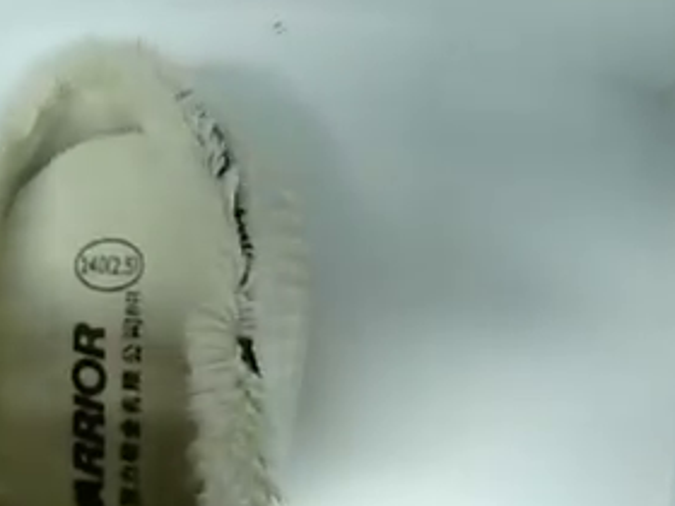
sensor-to-pixel x=141, y=167 distance: 11.0 cm
sensor-to-printed cream insole at x=104, y=406 distance: 9.5 cm
sensor-to-pixel x=63, y=63 distance: 14.6 cm
